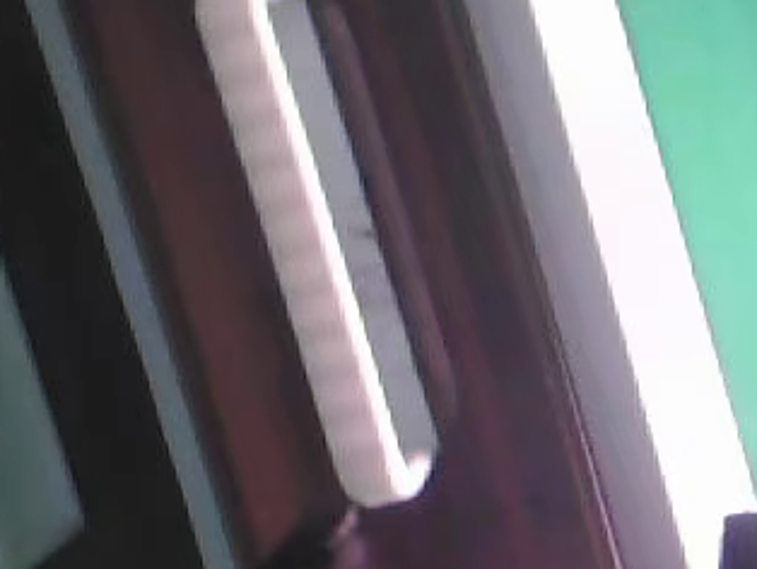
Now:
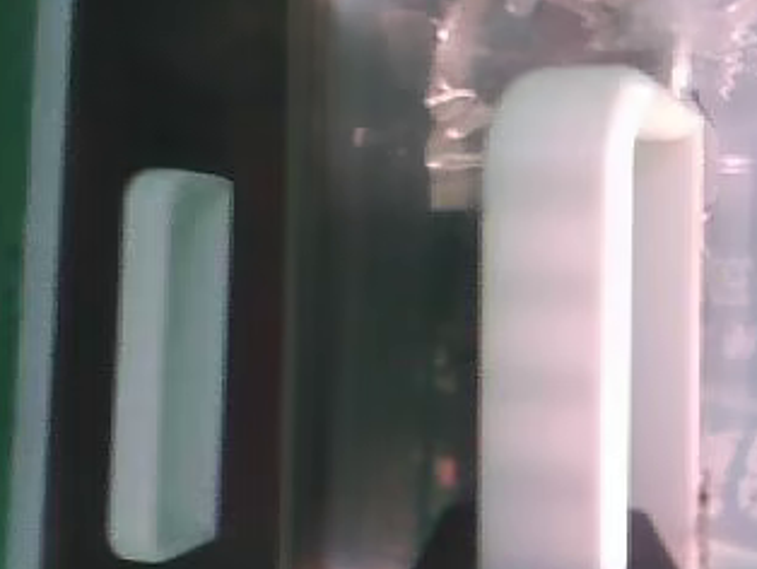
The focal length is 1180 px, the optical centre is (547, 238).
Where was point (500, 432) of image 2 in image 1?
moved
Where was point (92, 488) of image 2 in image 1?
out of view
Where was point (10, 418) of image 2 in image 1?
out of view
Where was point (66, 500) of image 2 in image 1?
out of view
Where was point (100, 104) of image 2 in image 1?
out of view
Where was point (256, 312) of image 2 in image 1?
out of view
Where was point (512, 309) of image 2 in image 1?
moved
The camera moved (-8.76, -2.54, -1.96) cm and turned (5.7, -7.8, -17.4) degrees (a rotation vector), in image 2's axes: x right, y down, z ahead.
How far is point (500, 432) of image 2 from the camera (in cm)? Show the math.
In image 1: it moved, so can't triangulate
Depth ≈ 9.6 cm
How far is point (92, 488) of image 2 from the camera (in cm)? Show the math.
In image 1: out of view, so can't triangulate
Depth ≈ 33.4 cm
